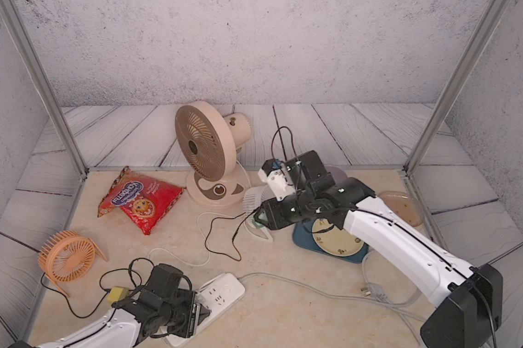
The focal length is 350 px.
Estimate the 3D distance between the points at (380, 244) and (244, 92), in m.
0.673
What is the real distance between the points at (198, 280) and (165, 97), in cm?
55.7
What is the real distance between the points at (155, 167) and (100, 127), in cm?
23.6
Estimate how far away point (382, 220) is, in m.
0.532
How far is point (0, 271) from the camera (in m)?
0.830
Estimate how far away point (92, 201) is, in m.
1.150
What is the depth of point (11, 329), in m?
0.876
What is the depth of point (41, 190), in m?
1.020
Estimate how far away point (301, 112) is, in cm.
109.7
